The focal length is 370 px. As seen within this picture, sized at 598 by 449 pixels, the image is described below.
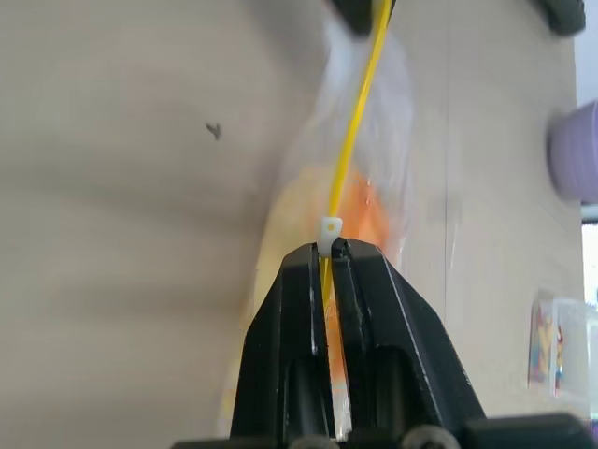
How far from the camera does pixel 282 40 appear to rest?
20.3 centimetres

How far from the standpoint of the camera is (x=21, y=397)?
0.12 meters

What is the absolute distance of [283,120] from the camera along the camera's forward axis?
0.658ft

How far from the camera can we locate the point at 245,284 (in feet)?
0.58

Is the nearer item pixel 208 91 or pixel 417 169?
pixel 208 91

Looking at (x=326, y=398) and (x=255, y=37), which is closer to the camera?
(x=326, y=398)

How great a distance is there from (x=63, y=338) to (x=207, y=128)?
0.10 m

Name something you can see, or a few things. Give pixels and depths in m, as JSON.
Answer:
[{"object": "snack", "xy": [363, 211], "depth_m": 0.213}, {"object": "small white slider", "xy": [329, 225], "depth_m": 0.102}]

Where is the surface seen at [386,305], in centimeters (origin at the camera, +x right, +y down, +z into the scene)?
(1.7, 1.5, 6.8)

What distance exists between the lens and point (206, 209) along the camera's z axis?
0.17m

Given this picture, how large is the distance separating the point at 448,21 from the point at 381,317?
1.132 feet

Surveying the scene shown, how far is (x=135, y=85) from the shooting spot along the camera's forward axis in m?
0.15

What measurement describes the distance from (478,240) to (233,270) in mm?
252

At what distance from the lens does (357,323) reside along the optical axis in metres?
0.07

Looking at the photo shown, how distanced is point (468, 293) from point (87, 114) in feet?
1.00

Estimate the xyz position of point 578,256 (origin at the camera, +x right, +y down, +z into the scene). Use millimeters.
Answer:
(396, 48, 513)

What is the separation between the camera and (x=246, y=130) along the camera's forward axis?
0.19 metres

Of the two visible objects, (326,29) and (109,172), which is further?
(326,29)
